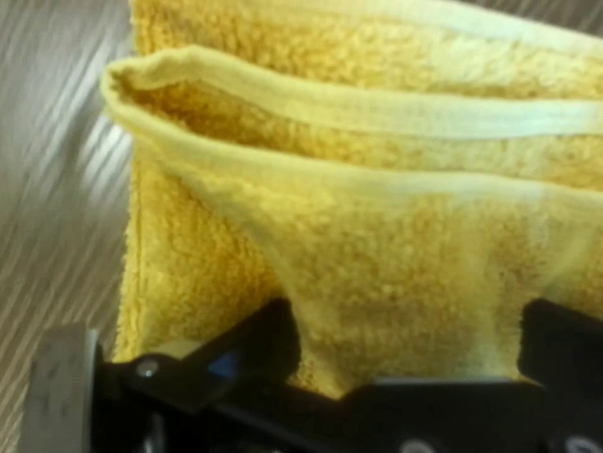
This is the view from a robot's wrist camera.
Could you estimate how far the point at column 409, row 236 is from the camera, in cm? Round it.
12 centimetres.

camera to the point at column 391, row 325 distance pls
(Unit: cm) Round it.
13 centimetres.

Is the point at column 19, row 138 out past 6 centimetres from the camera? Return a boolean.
True

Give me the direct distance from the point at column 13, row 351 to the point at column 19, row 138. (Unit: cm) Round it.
7 centimetres.

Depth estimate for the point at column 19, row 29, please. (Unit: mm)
119 millimetres.

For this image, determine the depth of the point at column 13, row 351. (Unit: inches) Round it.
6 inches.

